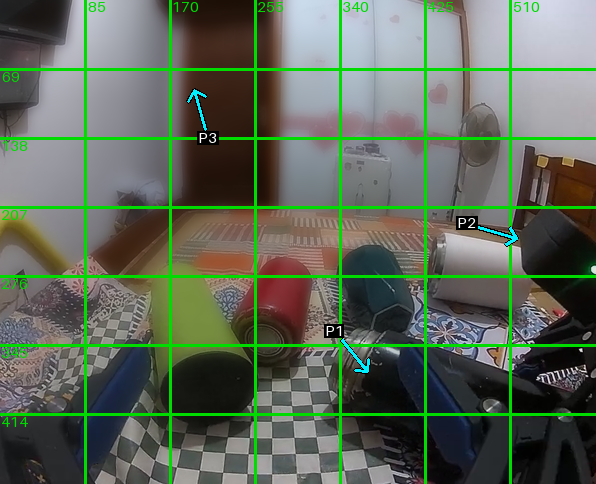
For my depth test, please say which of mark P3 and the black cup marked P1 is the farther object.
Mark P3.
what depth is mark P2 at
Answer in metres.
1.311 metres.
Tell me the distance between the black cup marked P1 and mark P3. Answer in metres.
2.935 metres.
